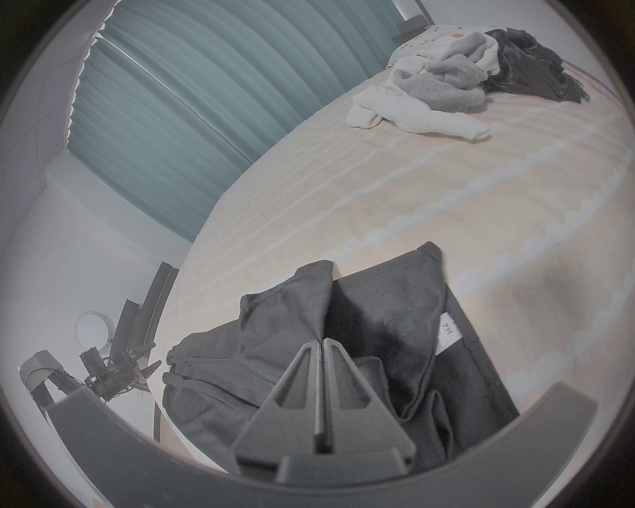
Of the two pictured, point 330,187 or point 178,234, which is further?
point 178,234

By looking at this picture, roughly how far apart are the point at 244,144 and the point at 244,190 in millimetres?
898

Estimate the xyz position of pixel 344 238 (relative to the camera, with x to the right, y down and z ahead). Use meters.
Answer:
(0.031, -0.018, 0.194)

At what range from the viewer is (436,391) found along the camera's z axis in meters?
0.072

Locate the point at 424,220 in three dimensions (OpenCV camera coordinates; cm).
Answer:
(10.0, -3.1, 14.1)

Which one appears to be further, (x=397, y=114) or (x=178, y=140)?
(x=178, y=140)

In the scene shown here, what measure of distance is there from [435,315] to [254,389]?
0.188 m

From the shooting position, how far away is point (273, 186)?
1.520ft

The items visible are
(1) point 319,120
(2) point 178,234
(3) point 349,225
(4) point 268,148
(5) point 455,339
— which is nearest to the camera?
(5) point 455,339

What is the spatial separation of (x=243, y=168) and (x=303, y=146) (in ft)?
3.972

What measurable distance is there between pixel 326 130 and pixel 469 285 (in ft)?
1.803

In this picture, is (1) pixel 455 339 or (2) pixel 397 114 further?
(2) pixel 397 114

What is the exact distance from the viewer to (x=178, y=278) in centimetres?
80.9

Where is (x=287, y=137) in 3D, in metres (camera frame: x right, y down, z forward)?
(-0.165, -0.665, 0.854)

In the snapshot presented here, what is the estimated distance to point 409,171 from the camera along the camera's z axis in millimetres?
180

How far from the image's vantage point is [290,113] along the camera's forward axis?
1084 mm

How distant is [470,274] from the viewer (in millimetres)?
97

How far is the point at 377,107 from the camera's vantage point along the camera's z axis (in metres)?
0.243

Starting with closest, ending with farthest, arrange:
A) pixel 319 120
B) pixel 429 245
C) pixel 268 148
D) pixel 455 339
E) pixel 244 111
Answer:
pixel 455 339 → pixel 429 245 → pixel 319 120 → pixel 244 111 → pixel 268 148

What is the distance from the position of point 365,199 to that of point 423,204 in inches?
2.82

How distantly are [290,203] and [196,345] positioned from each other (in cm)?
33.3

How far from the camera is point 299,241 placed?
24.4 centimetres

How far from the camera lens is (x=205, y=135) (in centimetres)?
113.1
